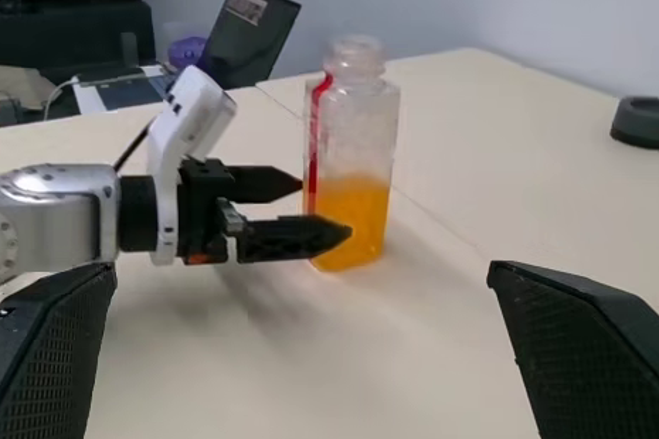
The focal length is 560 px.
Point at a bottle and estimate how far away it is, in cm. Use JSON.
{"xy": [353, 106], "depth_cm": 34.2}
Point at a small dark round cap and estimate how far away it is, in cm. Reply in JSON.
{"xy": [648, 121], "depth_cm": 55.6}
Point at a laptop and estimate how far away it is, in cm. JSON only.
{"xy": [255, 21], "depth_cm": 113.0}
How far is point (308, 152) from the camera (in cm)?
37.0
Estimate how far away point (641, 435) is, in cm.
6.5
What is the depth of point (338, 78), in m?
0.347
